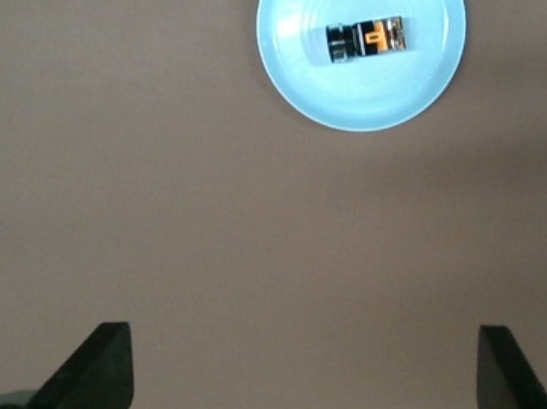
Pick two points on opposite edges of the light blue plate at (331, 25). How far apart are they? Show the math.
True span ≈ 18.5 cm
Edges: (256, 25), (464, 25)
Span in pixels = 464 − 256 = 208 px
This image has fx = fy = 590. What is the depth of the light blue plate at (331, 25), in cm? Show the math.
Depth = focal length × true span / span in pixels = 590 × 18.5 / 208 = 52.5 cm
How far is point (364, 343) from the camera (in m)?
0.585
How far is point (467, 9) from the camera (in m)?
0.534
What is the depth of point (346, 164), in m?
0.558
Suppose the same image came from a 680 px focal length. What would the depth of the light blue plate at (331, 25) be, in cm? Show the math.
Depth = focal length × true span / span in pixels = 680 × 18.5 / 208 = 60.5 cm
